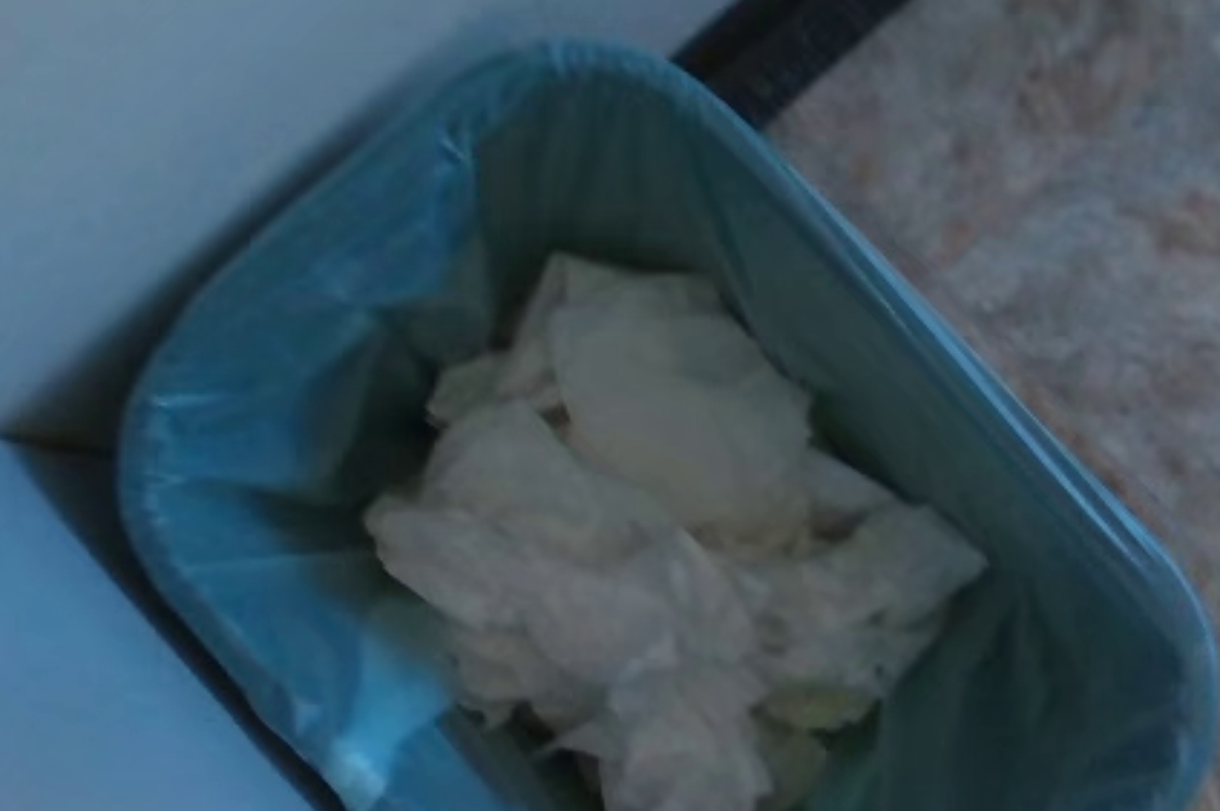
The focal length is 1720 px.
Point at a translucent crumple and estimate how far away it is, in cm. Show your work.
Location: (654, 570)
Edge pixels: (456, 366), (833, 729)
Size in pixels = √((833 - 456)² + (729 - 366)²) = 523 px
Actual size ≈ 25.2 cm
Distance = focal length · actual size / size in pixels = 1720 · 25.2 / 523 = 82.9 cm
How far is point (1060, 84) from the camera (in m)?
1.000
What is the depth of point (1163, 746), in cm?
59.4
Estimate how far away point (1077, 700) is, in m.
0.660
